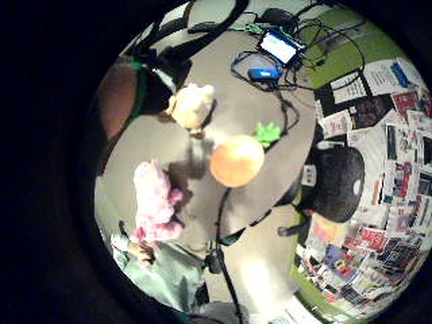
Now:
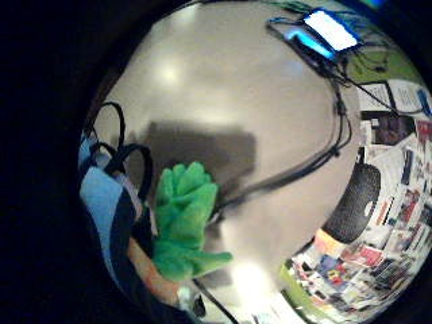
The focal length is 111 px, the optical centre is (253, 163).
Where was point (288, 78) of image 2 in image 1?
[241, 99]
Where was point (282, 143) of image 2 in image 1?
[238, 132]
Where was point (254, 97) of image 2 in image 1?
[223, 114]
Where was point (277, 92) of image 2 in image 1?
[235, 109]
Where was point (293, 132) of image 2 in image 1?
[244, 126]
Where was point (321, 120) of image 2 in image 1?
[265, 117]
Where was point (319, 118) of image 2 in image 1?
[263, 116]
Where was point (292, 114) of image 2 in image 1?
[243, 117]
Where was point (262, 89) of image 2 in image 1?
[227, 109]
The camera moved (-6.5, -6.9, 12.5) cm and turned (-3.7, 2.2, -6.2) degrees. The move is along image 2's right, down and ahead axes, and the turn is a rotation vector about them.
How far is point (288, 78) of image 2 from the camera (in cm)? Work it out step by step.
In image 1: (241, 99)
Lens distortion: too large to triangulate
Estimated depth: about 10.9 cm
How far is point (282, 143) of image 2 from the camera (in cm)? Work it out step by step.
In image 1: (238, 132)
Lens distortion: small
Without the rotation = (238, 132) rotated by (3.7, -2.2, 6.2) degrees = (237, 122)
Disparity in x = 237 - 282 = -45 px
Pixels from centre = 237 - 253 = -16 px
Depth = (focal length * move right - pixels from centre * move ahead) / disparity = (111 * (-6.5) - (-16) * 12.5) / (-45) = (-721.5 - (-200)) / (-45) = -521.5 / (-45) = 11.6 cm
